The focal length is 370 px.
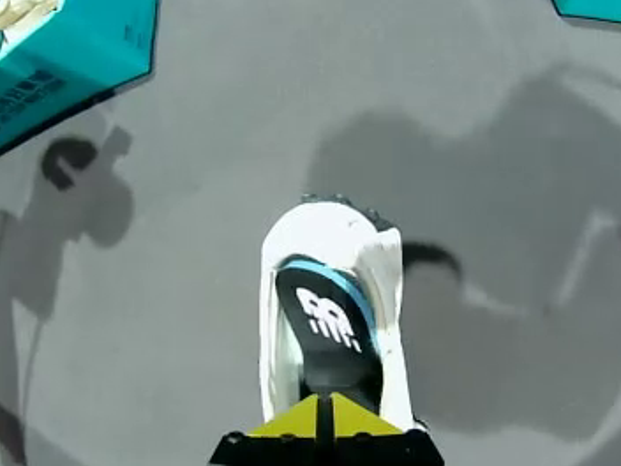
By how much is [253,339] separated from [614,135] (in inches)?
14.55

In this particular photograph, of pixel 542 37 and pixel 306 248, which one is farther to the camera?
pixel 542 37

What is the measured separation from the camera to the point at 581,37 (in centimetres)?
24.8

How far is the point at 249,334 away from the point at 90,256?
19.7cm

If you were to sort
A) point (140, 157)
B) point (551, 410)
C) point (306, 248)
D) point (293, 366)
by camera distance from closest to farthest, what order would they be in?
point (306, 248) < point (293, 366) < point (551, 410) < point (140, 157)

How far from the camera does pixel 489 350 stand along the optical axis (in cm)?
26.2

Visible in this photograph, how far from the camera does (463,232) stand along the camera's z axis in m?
0.272

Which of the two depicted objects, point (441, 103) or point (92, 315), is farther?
point (92, 315)

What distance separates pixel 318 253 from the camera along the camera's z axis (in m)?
0.179

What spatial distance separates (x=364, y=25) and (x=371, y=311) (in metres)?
0.252

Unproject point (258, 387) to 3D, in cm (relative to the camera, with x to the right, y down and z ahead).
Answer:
(-4.6, 13.2, 30.2)

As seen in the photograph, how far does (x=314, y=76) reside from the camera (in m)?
0.303

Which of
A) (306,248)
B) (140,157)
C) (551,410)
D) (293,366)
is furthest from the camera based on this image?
(140,157)

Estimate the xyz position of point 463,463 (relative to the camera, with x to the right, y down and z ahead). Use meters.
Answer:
(0.132, 0.198, 0.260)

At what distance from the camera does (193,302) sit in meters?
0.319

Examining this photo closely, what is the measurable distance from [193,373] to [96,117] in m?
0.294

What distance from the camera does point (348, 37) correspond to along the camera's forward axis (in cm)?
29.8

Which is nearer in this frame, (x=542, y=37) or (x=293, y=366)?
(x=293, y=366)

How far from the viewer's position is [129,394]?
33.2 cm

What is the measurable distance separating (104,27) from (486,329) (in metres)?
0.415

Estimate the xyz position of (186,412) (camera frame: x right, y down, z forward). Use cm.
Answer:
(-12.2, 17.0, 31.7)

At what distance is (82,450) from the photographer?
1.146ft

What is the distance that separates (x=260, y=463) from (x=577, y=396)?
0.310 m
